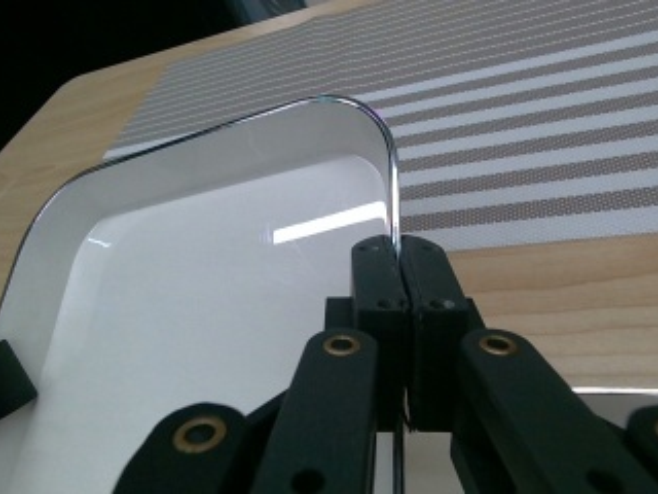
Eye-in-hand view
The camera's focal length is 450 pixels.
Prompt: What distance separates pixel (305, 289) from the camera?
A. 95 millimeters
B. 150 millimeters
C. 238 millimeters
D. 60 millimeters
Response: B

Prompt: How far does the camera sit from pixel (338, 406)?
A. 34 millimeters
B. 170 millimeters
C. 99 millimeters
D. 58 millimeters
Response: D

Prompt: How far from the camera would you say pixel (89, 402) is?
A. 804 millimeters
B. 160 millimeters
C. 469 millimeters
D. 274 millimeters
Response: B

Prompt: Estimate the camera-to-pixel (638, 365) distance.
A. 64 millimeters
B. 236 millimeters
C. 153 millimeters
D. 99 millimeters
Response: C

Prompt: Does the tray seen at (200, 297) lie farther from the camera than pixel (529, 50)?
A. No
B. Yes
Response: A

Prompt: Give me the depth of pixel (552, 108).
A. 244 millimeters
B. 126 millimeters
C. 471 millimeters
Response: A

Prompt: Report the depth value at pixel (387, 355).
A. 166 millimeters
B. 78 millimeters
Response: B

